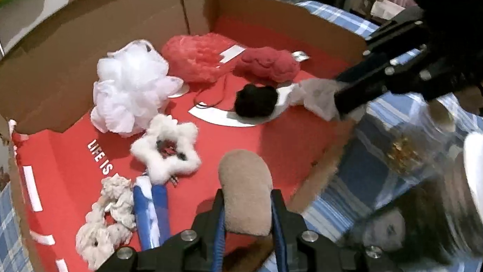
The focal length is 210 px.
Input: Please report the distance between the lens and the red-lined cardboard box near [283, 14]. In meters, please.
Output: 0.24
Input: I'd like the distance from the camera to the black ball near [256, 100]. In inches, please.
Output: 8
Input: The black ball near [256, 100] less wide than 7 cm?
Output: yes
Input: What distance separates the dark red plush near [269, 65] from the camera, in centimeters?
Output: 23
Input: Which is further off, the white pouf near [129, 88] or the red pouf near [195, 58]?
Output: red pouf
